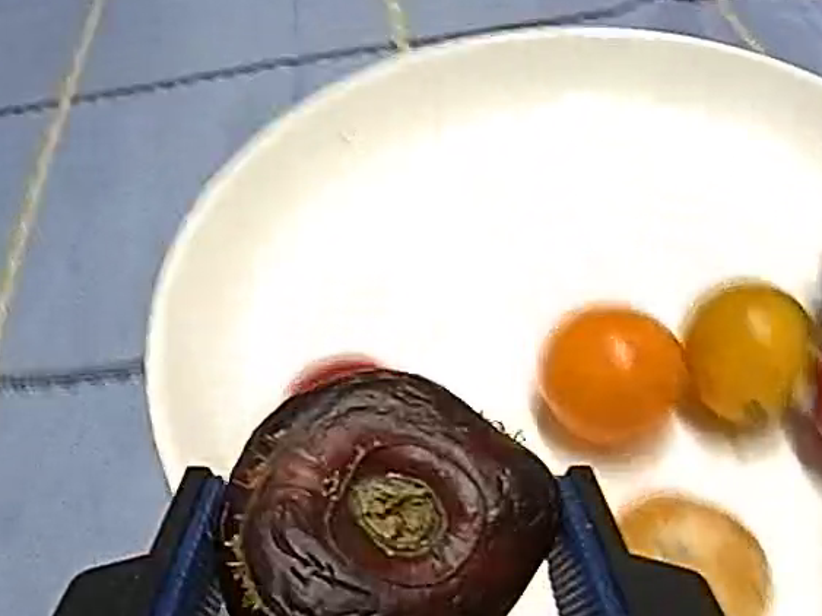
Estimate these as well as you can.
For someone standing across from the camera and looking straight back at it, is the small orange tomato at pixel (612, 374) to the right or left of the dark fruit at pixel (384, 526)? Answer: Left
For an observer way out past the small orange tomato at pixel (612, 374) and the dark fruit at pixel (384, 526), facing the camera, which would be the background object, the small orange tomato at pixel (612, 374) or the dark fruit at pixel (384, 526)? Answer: The dark fruit
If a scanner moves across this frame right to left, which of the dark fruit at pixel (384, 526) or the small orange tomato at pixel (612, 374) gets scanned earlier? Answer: The small orange tomato
